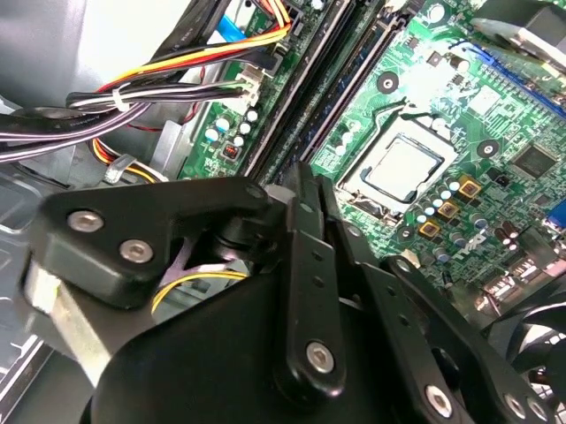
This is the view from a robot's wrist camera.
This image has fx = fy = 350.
<question>What does the processor socket @ [408, 156] measure across (inches)?</question>
<answer>I'd estimate 2.3 in.</answer>
<question>distance from camera to the processor socket @ [408, 156] (inches)?</question>
<answer>The processor socket @ [408, 156] sits about 8.2 in away.</answer>
